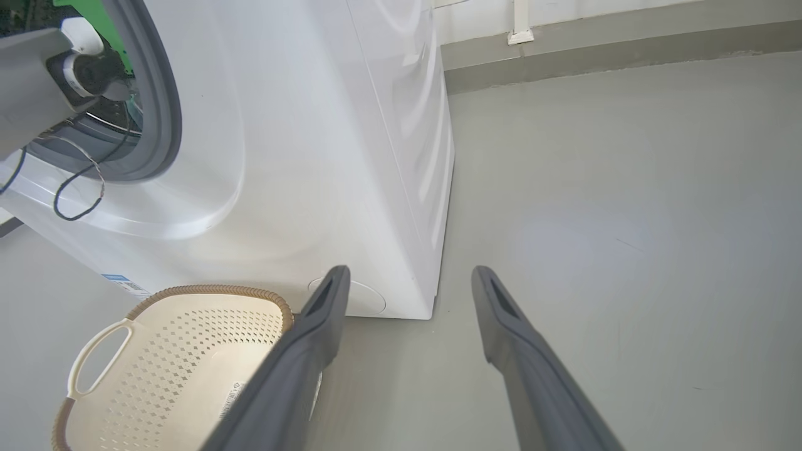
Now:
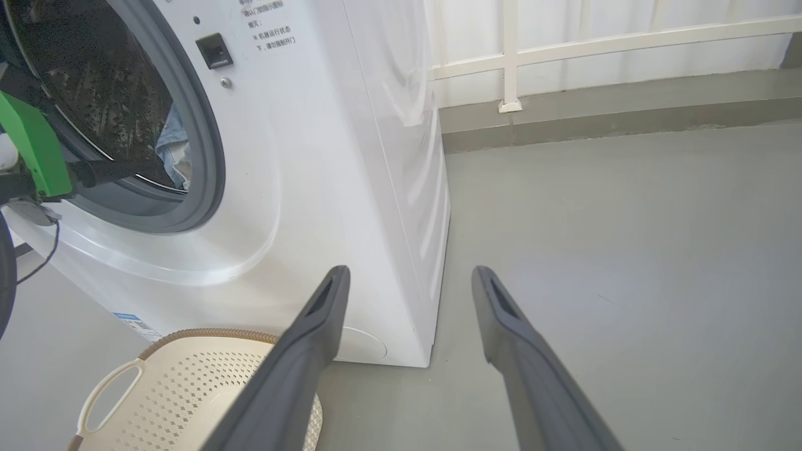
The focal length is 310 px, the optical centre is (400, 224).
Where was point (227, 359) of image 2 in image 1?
[221, 317]
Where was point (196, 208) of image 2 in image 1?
[153, 152]
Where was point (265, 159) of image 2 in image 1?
[216, 75]
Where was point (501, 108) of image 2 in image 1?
[510, 38]
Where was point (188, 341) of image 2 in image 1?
[177, 299]
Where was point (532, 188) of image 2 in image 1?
[545, 128]
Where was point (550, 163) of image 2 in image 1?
[565, 100]
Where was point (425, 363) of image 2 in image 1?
[427, 315]
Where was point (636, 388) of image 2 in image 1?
[657, 337]
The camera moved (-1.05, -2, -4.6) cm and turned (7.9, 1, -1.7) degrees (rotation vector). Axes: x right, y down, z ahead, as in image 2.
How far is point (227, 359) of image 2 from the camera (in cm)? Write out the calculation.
Match in image 1: (221, 317)
Lens distortion: small
With the camera's turn undone = (221, 317) rotated by (-7.9, -1, 1.7) degrees = (201, 361)
Shift in x = 201 - 227 = -26 px
Pixels from centre = 201 - 400 = -199 px
Depth = (focal length * move right - pixels from centre * move ahead) / shift = (310 * (-1.05) - (-199) * (-4.6)) / (-26) = (-325.5 - 915.4) / (-26) = -1240.9 / (-26) = 47.7 cm
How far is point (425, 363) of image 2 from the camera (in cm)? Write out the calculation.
Match in image 1: (427, 315)
Lens distortion: small
With the camera's turn undone = (427, 315) rotated by (-7.9, -1, 1.7) degrees = (419, 364)
Shift in x = 419 - 425 = -6 px, too small to triangulate
Depth ≈ 42.3 cm
